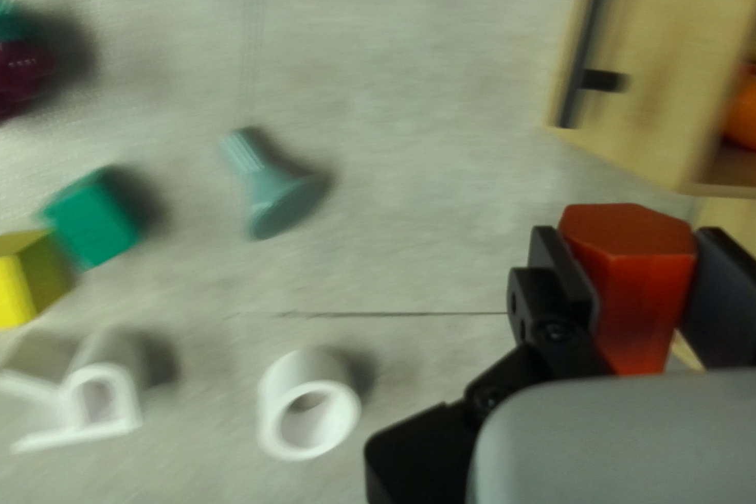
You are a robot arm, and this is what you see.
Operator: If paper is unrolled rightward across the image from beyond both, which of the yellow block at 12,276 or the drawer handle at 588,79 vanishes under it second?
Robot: The drawer handle.
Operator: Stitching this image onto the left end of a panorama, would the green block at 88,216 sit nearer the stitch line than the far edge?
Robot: No.
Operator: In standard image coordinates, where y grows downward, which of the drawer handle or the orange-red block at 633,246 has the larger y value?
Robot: The orange-red block.
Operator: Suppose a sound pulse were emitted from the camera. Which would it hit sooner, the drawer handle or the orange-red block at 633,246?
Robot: The orange-red block.
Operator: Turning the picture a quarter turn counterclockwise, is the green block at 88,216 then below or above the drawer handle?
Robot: Below.
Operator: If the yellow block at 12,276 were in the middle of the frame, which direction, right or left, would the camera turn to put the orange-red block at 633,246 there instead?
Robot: Right.
